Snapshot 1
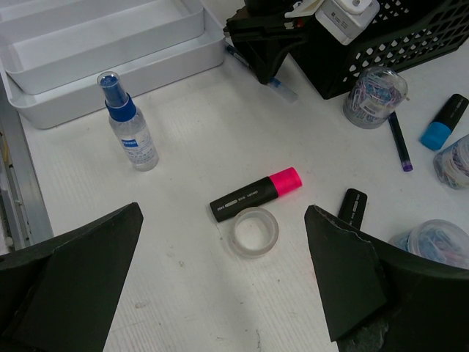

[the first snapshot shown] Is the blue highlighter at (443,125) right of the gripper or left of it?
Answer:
Right.
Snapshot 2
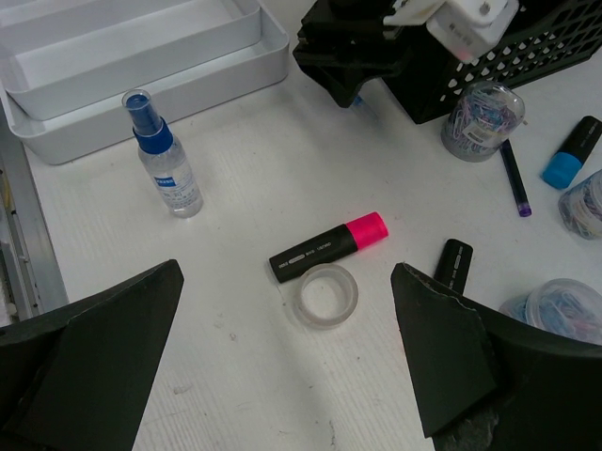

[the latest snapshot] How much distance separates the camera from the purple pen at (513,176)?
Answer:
36.4 cm.
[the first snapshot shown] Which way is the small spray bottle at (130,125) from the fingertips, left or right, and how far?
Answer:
Left 8.8 cm.
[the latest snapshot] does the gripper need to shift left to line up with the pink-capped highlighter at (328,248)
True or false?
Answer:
False.
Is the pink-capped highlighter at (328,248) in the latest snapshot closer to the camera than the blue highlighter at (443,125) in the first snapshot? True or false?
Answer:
True.
